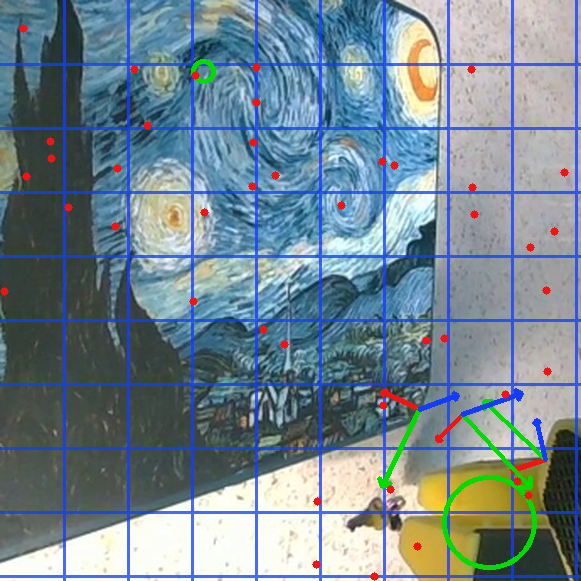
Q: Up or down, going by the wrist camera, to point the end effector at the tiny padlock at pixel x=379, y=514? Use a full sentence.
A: To line up on the tiny padlock at pixel x=379, y=514, the camera view shows the gripper should go down.
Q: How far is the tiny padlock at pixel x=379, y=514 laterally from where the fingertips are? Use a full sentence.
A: Lining my fingers up with the tiny padlock at pixel x=379, y=514 takes a sideways move of 8.2 cm to the right.
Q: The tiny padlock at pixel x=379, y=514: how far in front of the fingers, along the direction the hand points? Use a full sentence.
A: Projected onto the approach axis, the distance from the fingertips to the tiny padlock at pixel x=379, y=514 comes to 15.6 cm.
